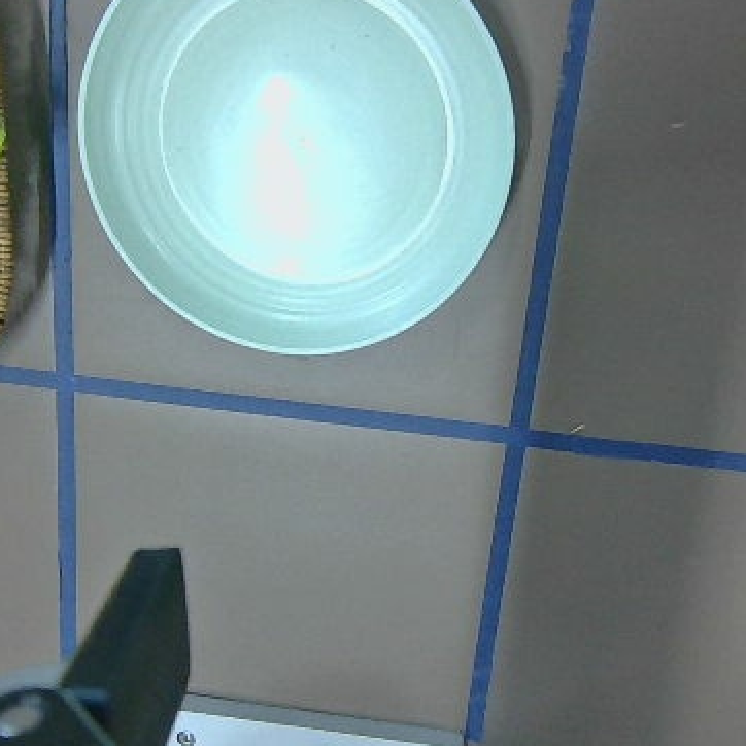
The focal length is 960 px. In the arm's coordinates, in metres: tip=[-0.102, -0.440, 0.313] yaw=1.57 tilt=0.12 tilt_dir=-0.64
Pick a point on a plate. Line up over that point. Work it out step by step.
Plate: at (297, 118)
Spot straight below the gripper: (488, 226)
Error right in the picture ≈ -0.088 m
Error up in the picture ≈ 0.046 m
Picture right, in the arm's axes = (cos(yaw), sin(yaw)) = (cos(1.57), sin(1.57)) = (0.001, 1.000)
Picture up, in the arm's axes = (-sin(yaw), cos(yaw)) = (-1.000, 0.001)
Move = error right × picture right + error up × picture up = -0.088 × (0.001, 1.000) + 0.046 × (-1.000, 0.001) = (-0.046, -0.088) m
Goal = tip + move = (-0.102, -0.440) + (-0.046, -0.088) = (-0.148, -0.528) m
Distance to move = √((-0.046)² + (-0.088)²) = 0.099 m
Lined up before the move (within 0.02 m)? 0.099 ≥ 0.02, so no
